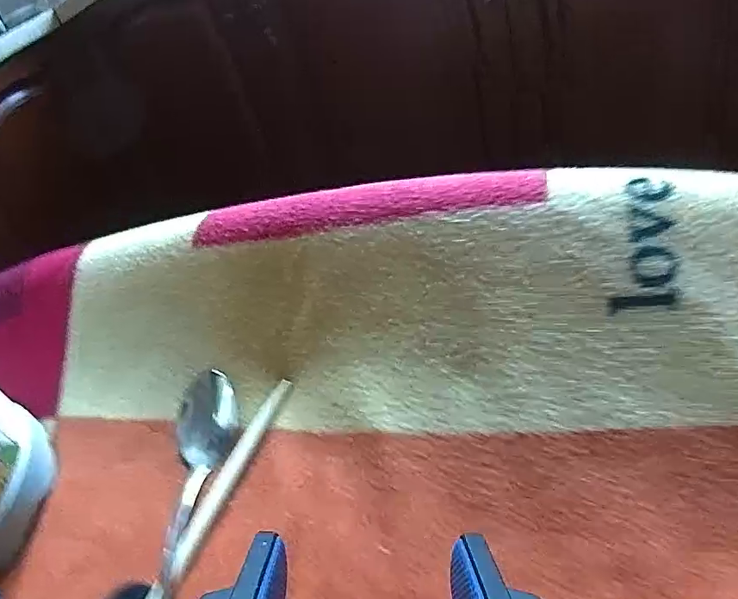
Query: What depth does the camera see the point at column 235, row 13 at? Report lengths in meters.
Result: About 0.810 m from the camera.
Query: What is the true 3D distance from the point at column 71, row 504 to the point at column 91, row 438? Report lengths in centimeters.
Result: My estimate is 3.8 cm.
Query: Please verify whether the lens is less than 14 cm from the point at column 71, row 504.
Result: nope
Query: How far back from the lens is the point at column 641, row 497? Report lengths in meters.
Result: Roughly 0.140 m.
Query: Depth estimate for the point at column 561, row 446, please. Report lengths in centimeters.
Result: 15.9 cm, roughly.
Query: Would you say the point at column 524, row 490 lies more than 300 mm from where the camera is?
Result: nope
